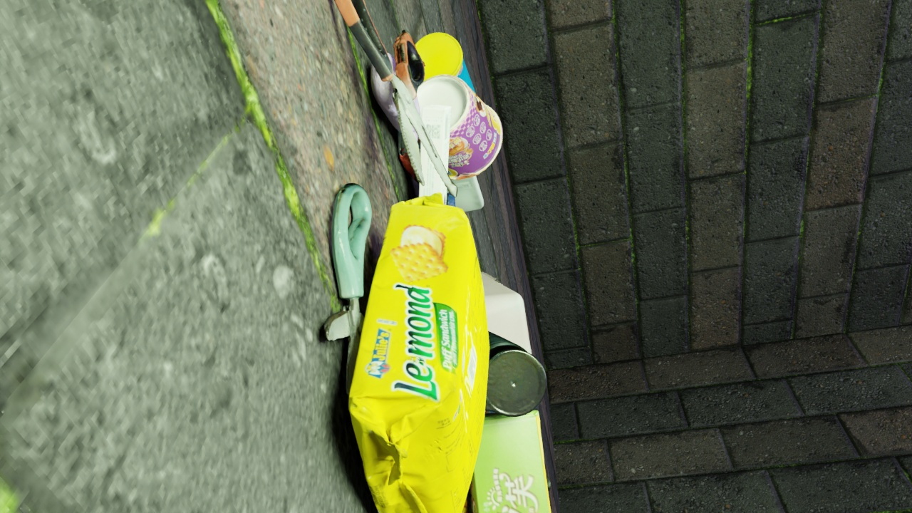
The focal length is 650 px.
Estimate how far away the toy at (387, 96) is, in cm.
65.3
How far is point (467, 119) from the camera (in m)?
0.764
